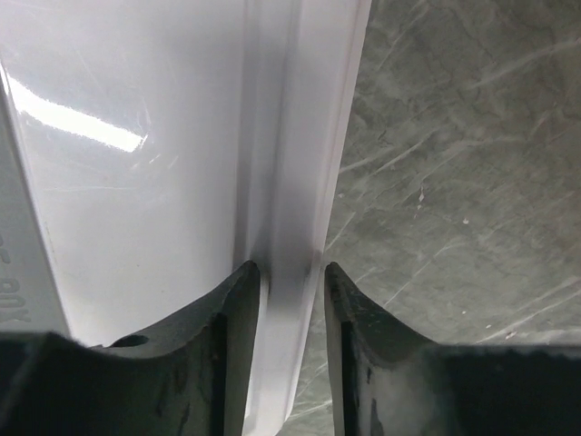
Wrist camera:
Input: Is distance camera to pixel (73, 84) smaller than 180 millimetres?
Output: Yep
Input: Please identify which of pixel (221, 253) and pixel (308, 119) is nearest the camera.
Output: Pixel (308, 119)
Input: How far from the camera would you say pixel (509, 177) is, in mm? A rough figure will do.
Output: Approximately 155 millimetres
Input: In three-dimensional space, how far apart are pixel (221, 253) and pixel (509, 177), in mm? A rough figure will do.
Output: Approximately 120 millimetres
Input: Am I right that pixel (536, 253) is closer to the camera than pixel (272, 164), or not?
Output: Nope
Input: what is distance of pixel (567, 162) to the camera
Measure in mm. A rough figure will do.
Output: Approximately 154 millimetres
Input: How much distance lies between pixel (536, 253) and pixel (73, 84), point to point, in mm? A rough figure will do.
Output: Approximately 200 millimetres
